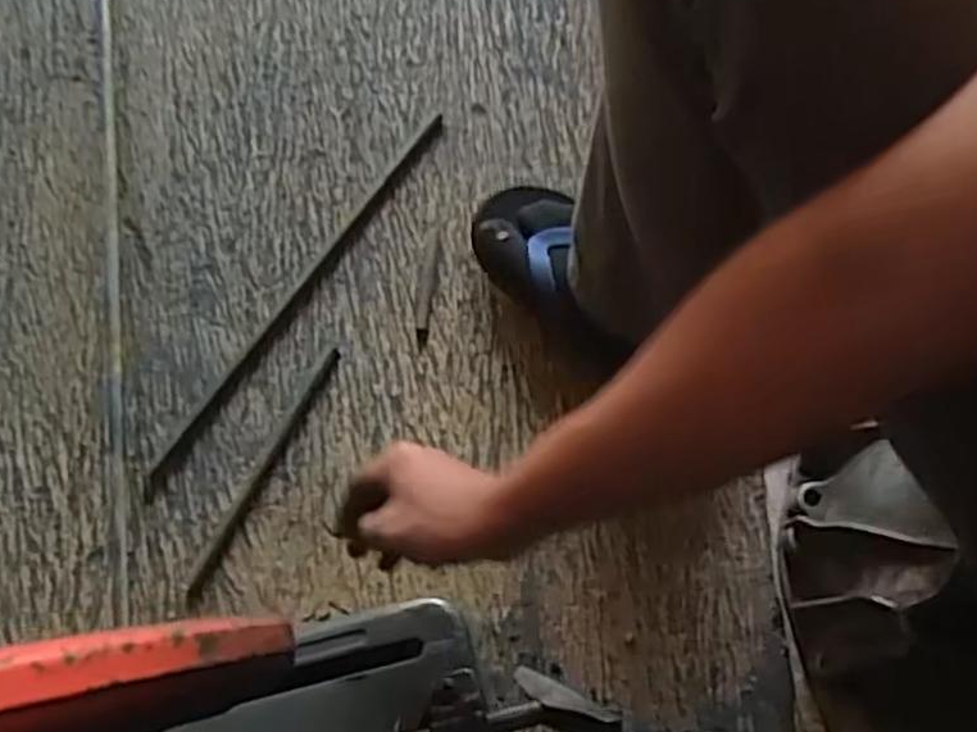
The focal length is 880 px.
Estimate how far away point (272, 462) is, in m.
0.699
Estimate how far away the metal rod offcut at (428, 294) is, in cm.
74.5
